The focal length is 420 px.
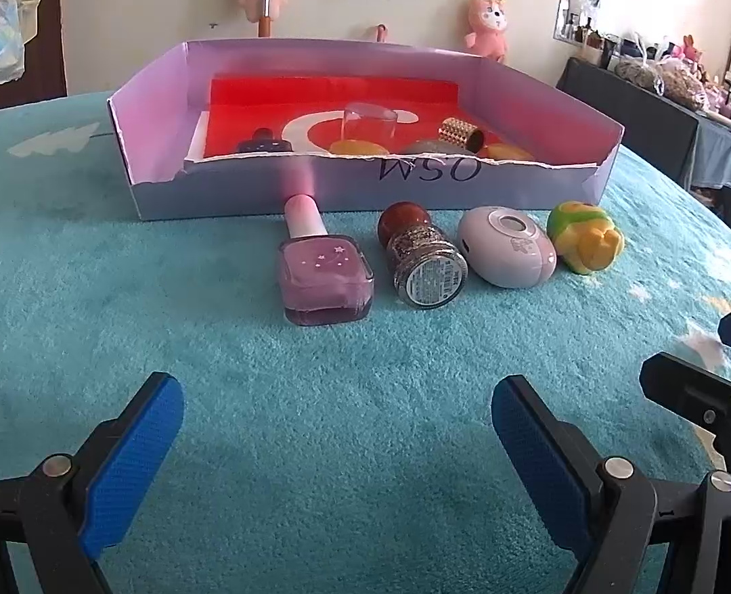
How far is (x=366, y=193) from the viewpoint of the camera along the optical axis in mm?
215

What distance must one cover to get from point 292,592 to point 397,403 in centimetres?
7.1

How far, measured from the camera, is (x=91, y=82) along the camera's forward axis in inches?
40.34

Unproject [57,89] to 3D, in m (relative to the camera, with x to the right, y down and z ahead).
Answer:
(-0.978, -0.647, 0.939)

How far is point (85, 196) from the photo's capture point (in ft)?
0.685

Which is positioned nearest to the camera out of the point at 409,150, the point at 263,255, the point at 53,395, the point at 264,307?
the point at 53,395

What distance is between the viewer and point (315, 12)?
41.59 inches

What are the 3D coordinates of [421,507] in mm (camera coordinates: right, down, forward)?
(17, 61, 109)

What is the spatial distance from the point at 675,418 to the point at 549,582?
97 millimetres

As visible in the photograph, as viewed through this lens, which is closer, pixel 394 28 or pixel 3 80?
pixel 3 80

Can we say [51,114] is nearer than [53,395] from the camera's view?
No

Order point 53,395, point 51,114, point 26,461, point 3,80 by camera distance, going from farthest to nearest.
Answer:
point 3,80
point 51,114
point 53,395
point 26,461

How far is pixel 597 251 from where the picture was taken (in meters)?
0.188

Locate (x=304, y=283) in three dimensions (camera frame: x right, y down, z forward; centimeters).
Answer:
(-2.2, -0.5, 15.2)

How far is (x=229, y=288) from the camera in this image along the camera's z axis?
0.551 ft

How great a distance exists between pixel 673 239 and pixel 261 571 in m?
0.338

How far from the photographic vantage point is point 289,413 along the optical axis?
12.9 cm

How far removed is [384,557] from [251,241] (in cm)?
15.0

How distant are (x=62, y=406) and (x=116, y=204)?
13.8 centimetres

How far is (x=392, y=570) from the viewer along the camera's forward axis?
9.4cm

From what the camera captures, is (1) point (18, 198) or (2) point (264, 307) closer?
(2) point (264, 307)

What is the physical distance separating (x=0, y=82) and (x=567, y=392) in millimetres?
1088

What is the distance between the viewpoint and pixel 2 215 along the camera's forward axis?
0.184 metres
